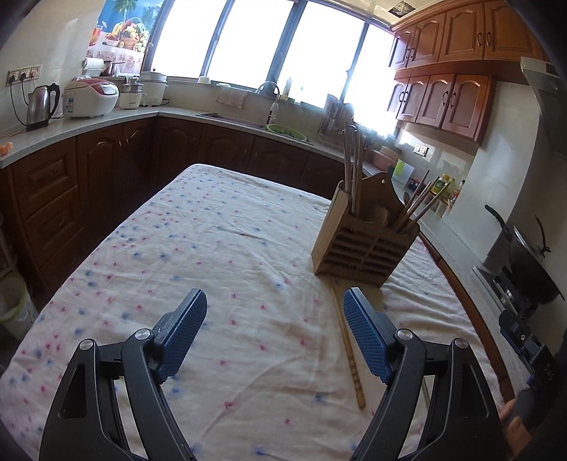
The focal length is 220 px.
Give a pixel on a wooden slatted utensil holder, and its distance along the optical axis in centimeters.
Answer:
(361, 244), 31.4 centimeters

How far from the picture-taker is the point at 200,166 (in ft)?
1.933

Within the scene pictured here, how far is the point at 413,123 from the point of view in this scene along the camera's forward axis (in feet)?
3.999

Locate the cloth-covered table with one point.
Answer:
(198, 248)

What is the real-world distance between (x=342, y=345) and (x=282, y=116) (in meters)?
1.762

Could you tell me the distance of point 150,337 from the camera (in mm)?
67

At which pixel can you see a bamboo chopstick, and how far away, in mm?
(348, 348), 235 mm

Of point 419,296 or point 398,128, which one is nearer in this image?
point 419,296

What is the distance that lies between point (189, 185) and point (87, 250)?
913mm

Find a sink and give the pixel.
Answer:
[234,118]

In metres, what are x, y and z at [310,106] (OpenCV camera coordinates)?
(0.316, -1.080, 1.628)

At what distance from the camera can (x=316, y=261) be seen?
35.3 centimetres

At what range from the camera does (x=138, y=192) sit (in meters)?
1.285

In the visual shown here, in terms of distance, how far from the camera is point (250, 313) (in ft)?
0.812

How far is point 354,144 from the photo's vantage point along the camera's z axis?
9.77 inches

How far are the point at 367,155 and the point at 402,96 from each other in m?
0.623

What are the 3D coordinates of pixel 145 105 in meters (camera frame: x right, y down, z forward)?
(-1.001, -1.003, 1.293)

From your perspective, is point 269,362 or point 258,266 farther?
point 258,266

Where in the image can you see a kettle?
(40, 104)

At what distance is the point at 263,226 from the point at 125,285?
0.889 feet

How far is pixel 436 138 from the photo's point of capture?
3.781 feet

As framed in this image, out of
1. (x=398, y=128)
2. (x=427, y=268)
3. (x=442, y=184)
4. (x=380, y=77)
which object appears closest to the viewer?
(x=427, y=268)

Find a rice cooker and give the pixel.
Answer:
(90, 98)
